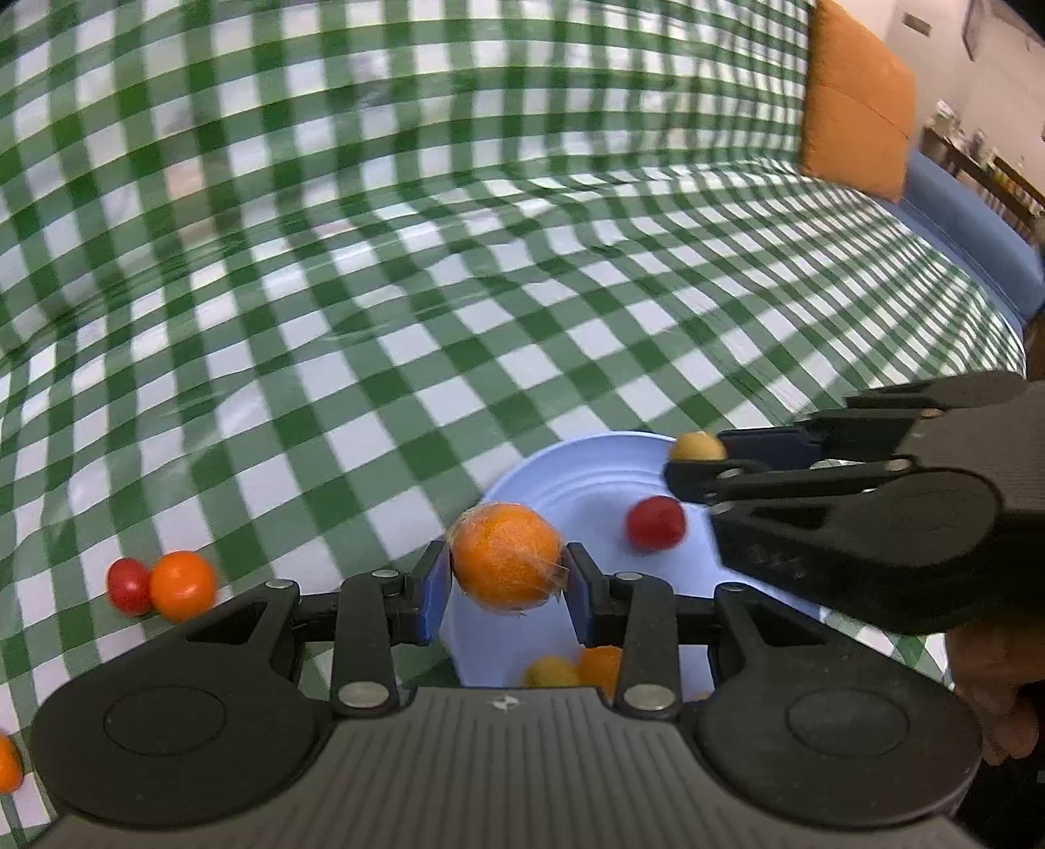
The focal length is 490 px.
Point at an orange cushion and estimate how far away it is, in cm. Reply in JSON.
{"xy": [857, 128], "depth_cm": 66.4}
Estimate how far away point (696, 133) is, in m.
0.566
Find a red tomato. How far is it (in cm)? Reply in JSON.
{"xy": [654, 523], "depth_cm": 23.8}
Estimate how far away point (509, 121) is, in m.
0.439
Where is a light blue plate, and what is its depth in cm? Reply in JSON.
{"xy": [586, 482], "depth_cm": 26.5}
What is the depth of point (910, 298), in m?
0.512
